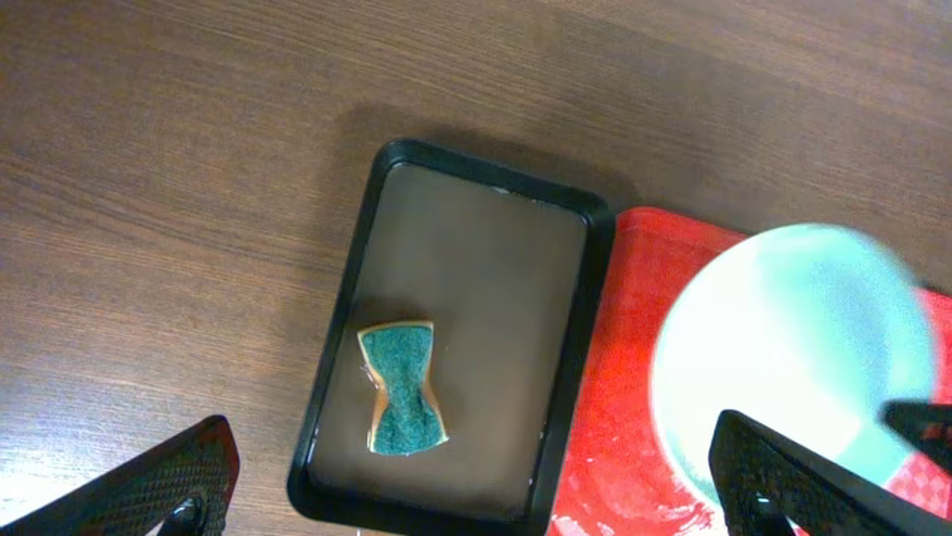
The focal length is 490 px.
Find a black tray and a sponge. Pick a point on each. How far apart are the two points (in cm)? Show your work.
Black tray: pixel (332, 505), depth ≈ 34.0 cm
Sponge: pixel (408, 431), depth ≈ 34.4 cm
Difference in the image plane ≈ 7.4 cm
Depth difference = 34.4 − 34.0 = 0.4 cm
Total distance = √(difference in the image plane² + depth difference²) = √(7.4² + 0.4²) = 7.4 cm
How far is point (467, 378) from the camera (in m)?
0.380
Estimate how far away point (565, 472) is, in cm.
38.8
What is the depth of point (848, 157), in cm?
46.1
